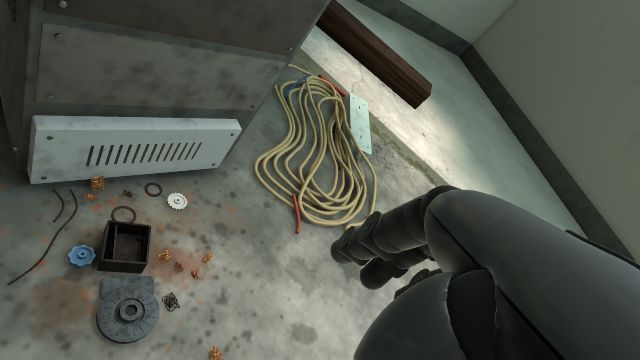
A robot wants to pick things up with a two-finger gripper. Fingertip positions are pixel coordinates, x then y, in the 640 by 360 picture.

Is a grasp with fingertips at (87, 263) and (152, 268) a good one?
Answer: Yes

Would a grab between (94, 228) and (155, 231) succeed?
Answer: No

